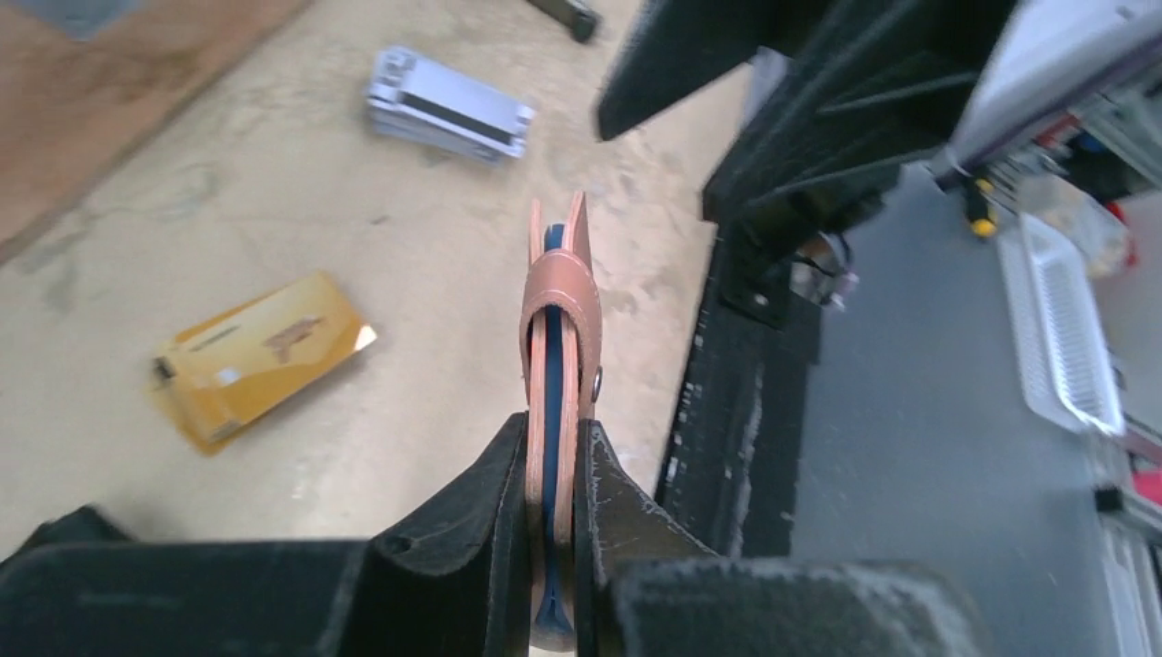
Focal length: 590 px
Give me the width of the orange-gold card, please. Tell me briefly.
My estimate is 0.058 m.
